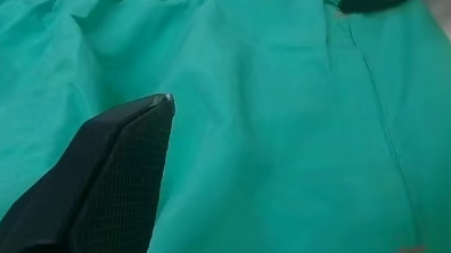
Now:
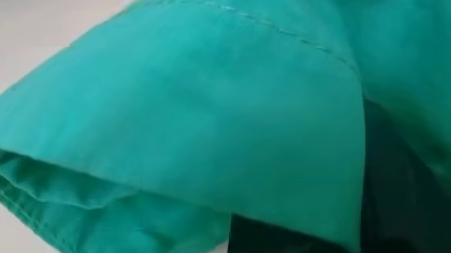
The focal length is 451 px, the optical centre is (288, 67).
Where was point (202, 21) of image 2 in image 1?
out of view
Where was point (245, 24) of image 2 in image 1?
out of view
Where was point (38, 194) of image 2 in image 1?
out of view
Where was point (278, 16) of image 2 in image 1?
out of view
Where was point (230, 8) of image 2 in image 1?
out of view
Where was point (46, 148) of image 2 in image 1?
out of view
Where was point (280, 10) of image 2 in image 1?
out of view
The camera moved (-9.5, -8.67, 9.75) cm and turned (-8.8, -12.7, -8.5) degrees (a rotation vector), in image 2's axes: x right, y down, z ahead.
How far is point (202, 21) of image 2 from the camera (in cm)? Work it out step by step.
Same point in image 1: out of view, so can't triangulate
Depth ≈ 7.3 cm
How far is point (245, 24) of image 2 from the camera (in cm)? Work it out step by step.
Same point in image 1: out of view, so can't triangulate
Depth ≈ 7.3 cm
